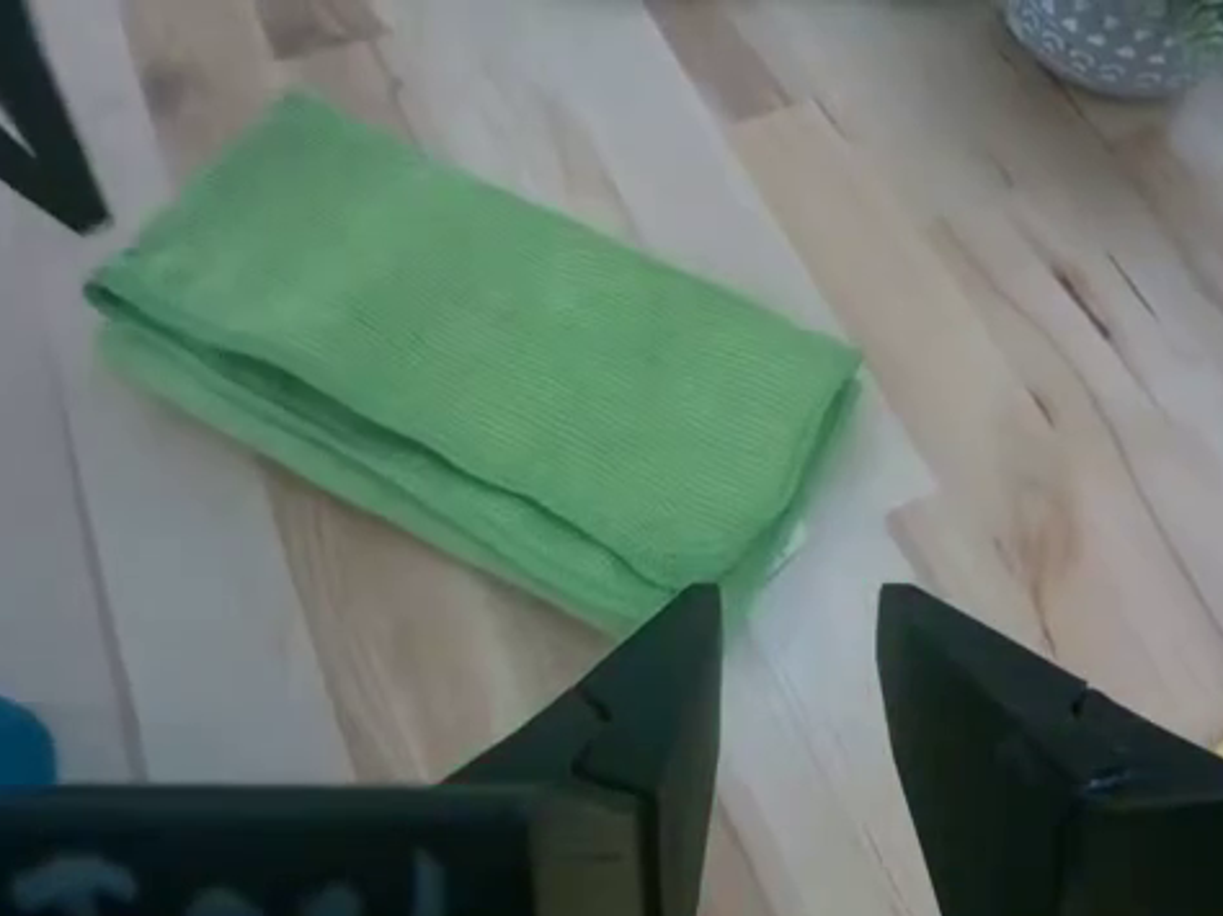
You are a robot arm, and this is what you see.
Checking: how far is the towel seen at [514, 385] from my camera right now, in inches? I'd say 9.5 in.
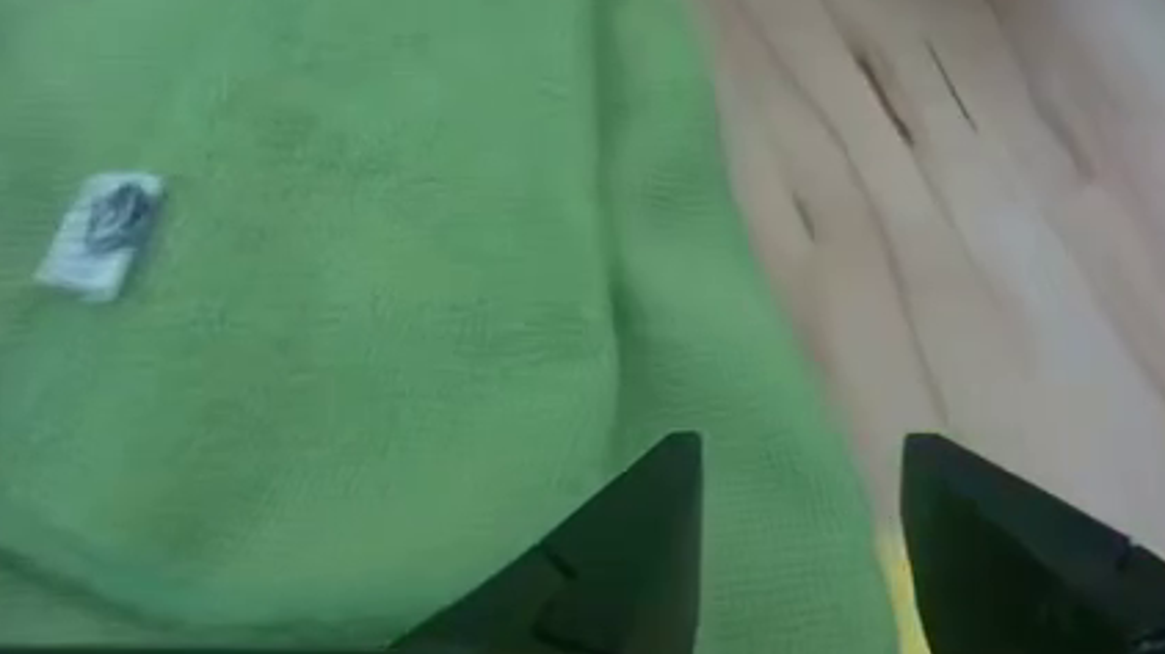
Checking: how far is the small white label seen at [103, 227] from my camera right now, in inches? I'd say 5.9 in.
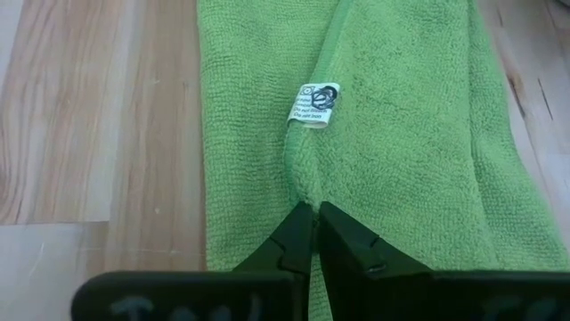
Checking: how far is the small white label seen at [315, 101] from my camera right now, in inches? I'd say 4.8 in.
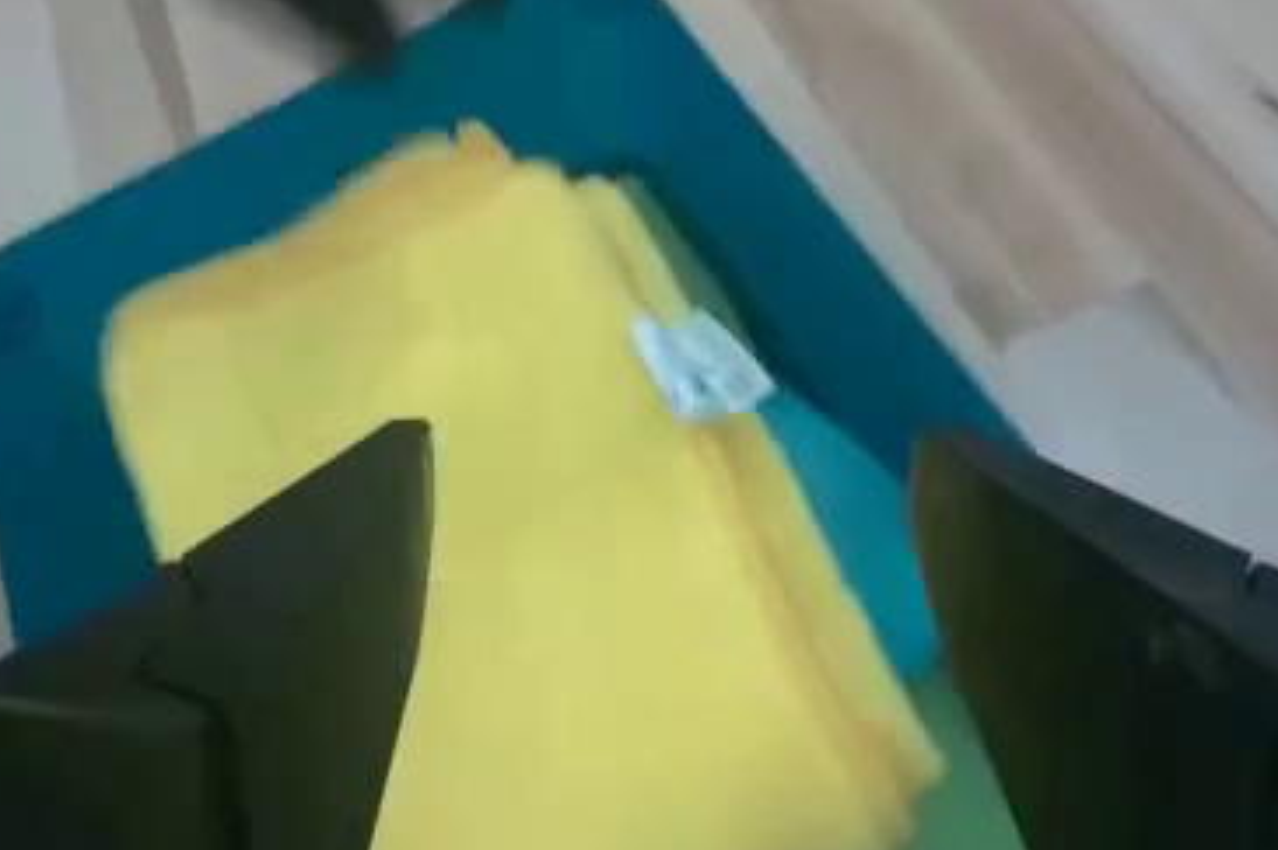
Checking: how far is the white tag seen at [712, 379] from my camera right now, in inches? I'd say 8.0 in.
